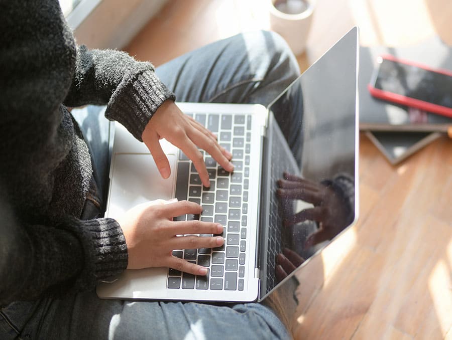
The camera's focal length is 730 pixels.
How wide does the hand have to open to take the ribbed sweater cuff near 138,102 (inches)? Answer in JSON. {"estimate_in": 3.2}
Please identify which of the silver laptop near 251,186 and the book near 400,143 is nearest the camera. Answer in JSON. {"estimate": "silver laptop"}
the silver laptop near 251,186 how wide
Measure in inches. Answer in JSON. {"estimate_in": 11.2}
